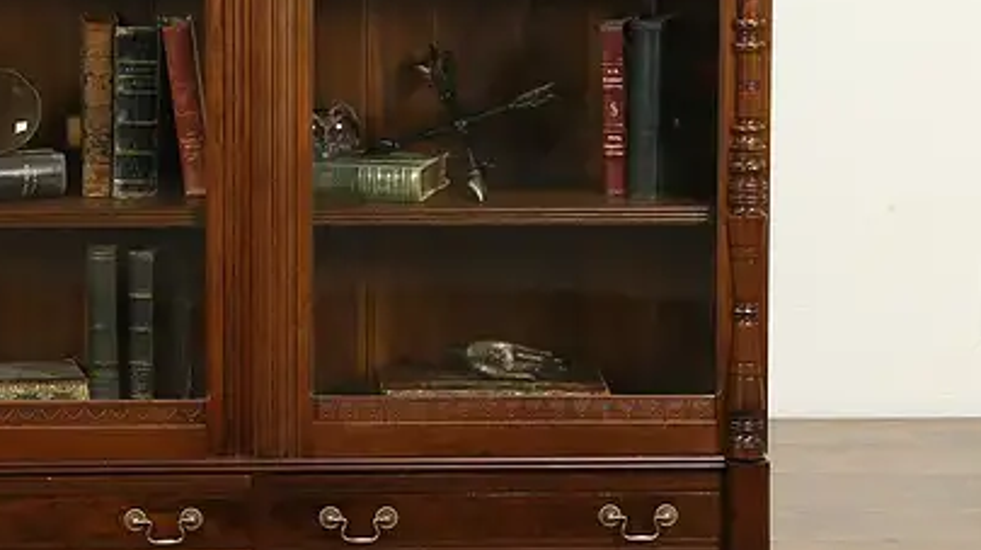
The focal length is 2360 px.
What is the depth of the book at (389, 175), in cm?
307.2
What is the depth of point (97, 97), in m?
3.064
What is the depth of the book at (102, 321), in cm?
306.2
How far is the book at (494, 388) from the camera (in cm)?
305.3
